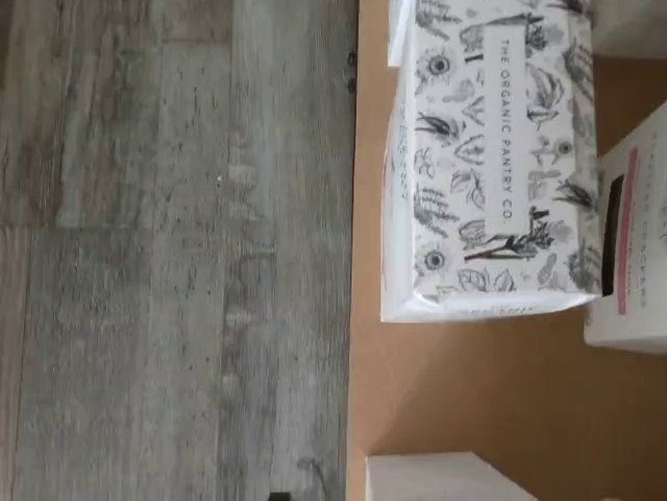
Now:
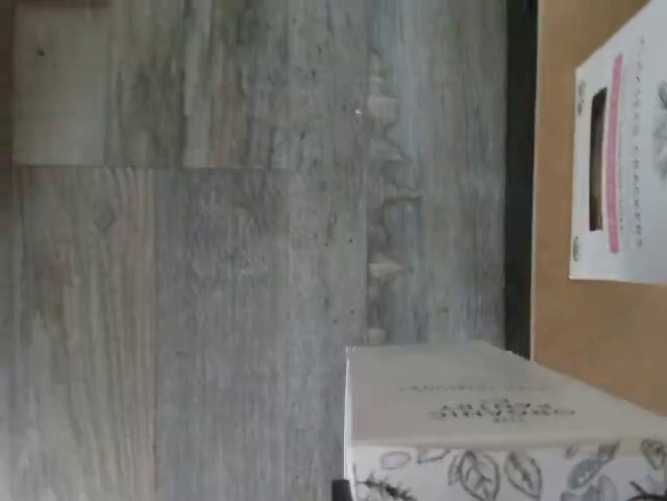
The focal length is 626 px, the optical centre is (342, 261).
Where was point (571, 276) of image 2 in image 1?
[382, 315]
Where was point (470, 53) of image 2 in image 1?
[320, 129]
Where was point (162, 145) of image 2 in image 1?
[39, 207]
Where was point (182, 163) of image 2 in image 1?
[56, 223]
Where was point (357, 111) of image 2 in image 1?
[219, 177]
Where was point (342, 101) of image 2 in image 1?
[205, 169]
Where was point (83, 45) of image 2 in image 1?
out of view
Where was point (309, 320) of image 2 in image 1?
[166, 367]
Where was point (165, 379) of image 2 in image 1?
[25, 424]
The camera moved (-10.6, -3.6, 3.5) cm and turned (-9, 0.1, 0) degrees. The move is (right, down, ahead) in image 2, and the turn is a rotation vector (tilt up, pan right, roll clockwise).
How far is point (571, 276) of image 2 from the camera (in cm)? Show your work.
In image 1: (382, 315)
Lens distortion: small
With the camera's turn undone = (382, 315) rotated by (9, -0.1, 0) degrees = (381, 216)
Parallax in x = 381 - 571 = -190 px
Pixels from centre = 381 - 342 = 39 px
Depth = (focal length * move right - pixels from centre * move ahead) / parallax = (626 * (-10.6) - 39 * 3.5) / (-190) = (-6635.6 - 136.5) / (-190) = -6772.1 / (-190) = 35.6 cm
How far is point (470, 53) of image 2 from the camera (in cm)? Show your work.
In image 1: (320, 129)
Lens distortion: small
With the camera's turn undone = (320, 129) rotated by (9, -0.1, 0) degrees = (318, 22)
Parallax in x = 318 - 470 = -152 px
Pixels from centre = 318 - 342 = -24 px
Depth = (focal length * move right - pixels from centre * move ahead) / parallax = (626 * (-10.6) - (-24) * 3.5) / (-152) = (-6635.6 - (-84)) / (-152) = -6551.6 / (-152) = 43.1 cm
